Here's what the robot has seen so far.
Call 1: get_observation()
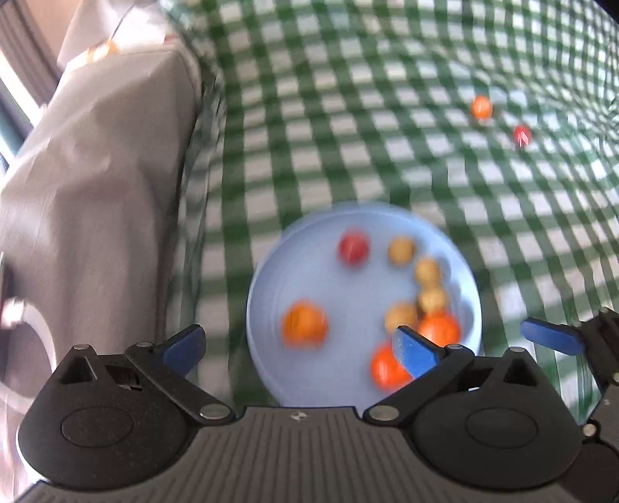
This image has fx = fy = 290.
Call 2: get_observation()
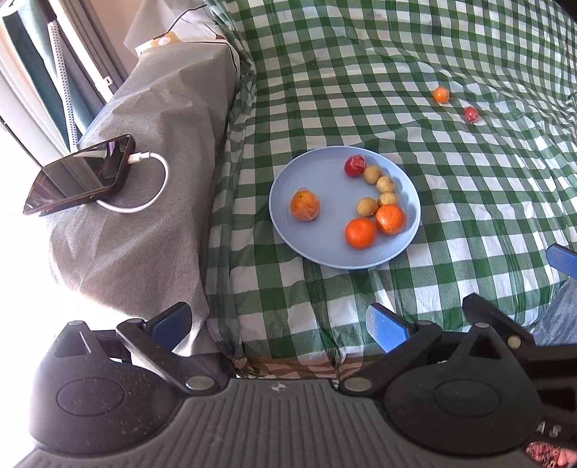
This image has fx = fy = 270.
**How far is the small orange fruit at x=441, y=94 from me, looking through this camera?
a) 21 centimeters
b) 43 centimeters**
b) 43 centimeters

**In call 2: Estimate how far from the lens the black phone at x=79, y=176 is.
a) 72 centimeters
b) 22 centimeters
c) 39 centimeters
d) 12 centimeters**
b) 22 centimeters

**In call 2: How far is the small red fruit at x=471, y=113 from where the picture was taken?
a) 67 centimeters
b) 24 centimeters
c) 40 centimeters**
c) 40 centimeters

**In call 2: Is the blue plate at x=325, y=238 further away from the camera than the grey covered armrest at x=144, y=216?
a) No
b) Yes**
b) Yes

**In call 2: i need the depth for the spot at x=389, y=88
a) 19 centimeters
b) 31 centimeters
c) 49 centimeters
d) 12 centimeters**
c) 49 centimeters

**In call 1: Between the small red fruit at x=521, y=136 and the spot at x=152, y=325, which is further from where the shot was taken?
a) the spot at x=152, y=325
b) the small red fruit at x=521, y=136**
b) the small red fruit at x=521, y=136

